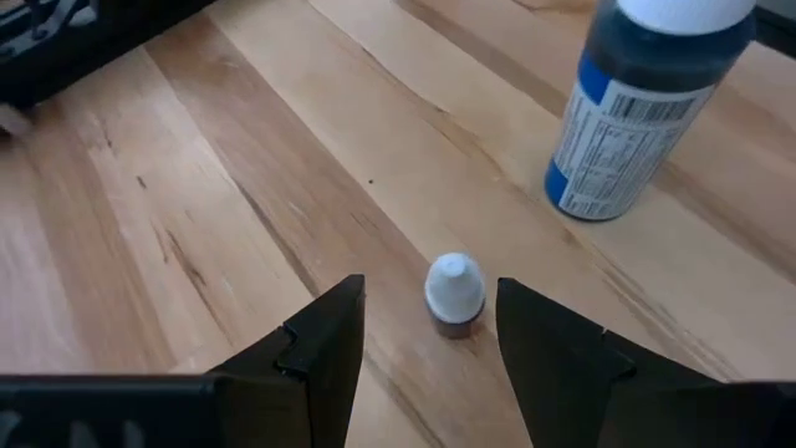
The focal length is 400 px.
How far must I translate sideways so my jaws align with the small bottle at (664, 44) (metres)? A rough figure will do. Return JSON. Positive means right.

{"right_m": 0.05}

